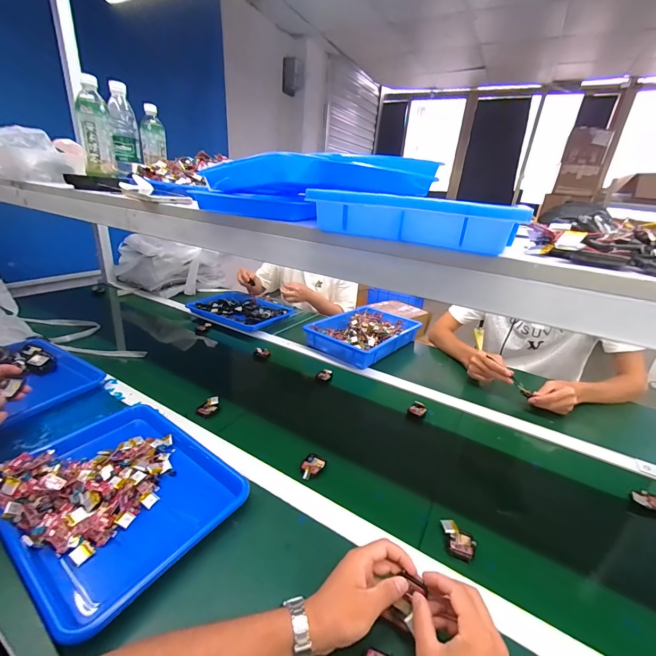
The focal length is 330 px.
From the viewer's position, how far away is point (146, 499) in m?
0.484

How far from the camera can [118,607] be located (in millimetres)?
355

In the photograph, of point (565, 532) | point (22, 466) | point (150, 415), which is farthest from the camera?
point (565, 532)

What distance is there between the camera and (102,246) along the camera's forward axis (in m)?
1.274

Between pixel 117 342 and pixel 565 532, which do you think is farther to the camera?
pixel 117 342

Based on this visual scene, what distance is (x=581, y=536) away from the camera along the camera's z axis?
937mm

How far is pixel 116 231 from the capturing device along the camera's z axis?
1.331m

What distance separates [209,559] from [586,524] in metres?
1.055

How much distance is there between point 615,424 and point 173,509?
1025 mm

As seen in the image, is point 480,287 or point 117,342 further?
point 117,342

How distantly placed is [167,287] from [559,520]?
1.538 meters

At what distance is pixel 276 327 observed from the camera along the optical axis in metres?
1.141

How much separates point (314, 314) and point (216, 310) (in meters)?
0.356

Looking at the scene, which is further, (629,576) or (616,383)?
(616,383)

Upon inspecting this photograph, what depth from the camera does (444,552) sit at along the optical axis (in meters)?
0.473

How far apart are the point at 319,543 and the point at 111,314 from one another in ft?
4.358

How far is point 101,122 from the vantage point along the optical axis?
26.85 inches

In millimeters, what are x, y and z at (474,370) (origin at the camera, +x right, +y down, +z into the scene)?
(384, 111, 868)

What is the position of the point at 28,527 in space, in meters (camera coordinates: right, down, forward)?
(-0.388, 0.258, 0.428)

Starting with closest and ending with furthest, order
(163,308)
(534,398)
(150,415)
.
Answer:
(150,415), (534,398), (163,308)

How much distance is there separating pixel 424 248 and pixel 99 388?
0.756 m

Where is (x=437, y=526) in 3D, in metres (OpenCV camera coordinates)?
(0.165, 0.299, 0.497)

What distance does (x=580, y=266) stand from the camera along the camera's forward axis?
0.966 feet
